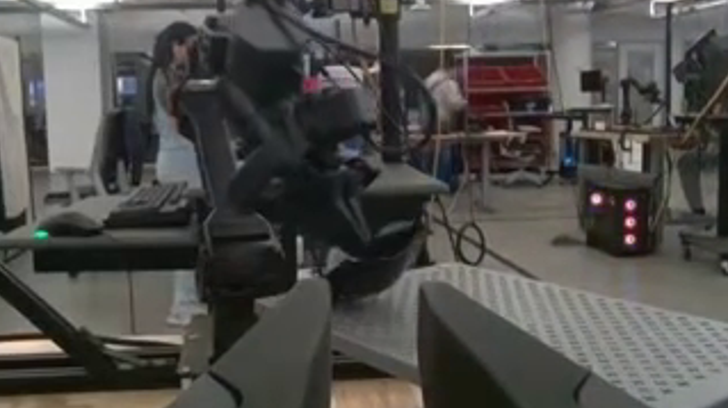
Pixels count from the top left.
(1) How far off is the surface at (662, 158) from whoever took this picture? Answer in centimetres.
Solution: 503.5 centimetres
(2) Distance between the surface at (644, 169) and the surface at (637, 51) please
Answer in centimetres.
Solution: 83.8 centimetres
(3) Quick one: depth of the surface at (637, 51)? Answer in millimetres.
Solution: 5253 millimetres
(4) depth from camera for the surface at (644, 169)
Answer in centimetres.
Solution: 512.1 centimetres
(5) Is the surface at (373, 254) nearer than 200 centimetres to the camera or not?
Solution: Yes
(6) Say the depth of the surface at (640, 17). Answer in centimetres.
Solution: 534.3 centimetres
